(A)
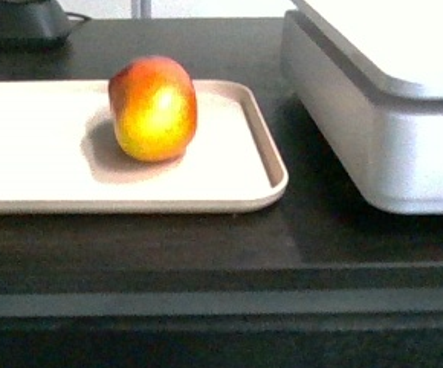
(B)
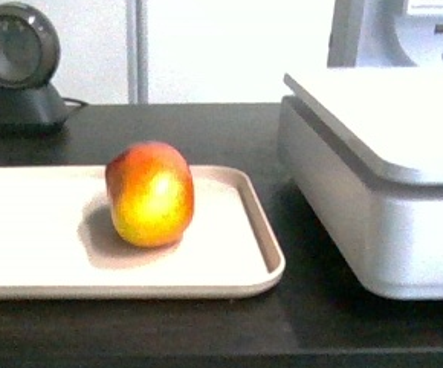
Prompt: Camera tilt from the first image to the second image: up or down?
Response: up

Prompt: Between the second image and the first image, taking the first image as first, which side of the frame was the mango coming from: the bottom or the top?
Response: the top

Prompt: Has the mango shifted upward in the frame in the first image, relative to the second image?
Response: yes

